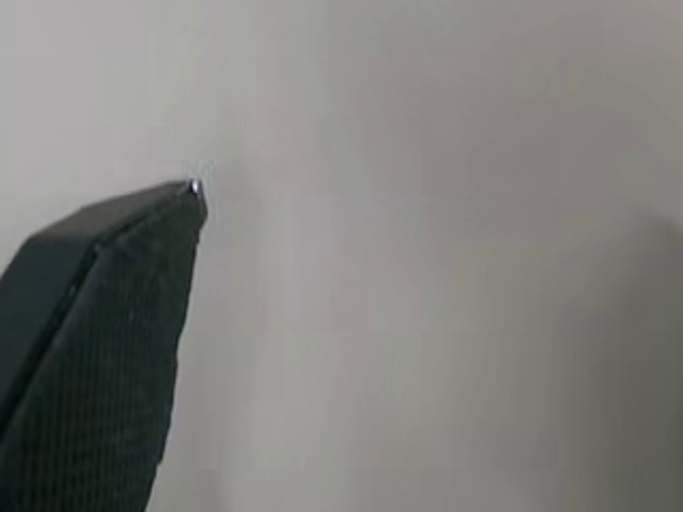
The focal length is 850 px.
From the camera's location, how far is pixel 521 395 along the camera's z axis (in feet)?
0.34

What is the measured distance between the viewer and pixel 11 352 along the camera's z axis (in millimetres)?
66

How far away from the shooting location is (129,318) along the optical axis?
0.262 ft

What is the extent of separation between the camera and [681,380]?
101 millimetres

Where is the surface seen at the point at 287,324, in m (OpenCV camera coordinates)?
(-0.007, 0.009, 0.113)

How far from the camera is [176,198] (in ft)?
0.30

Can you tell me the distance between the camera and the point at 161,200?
8.9cm

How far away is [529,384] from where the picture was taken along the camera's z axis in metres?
0.10

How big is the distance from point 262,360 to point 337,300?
1.2 centimetres

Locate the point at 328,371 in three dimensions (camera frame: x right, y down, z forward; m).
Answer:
(-0.001, 0.014, 0.109)

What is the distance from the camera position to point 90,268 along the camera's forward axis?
2.91 inches

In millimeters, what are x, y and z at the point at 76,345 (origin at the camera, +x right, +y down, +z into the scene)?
(-21, 7, 69)

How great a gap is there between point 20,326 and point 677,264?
0.265ft

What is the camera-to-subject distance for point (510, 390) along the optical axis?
4.12 inches

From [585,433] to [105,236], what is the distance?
0.06 meters
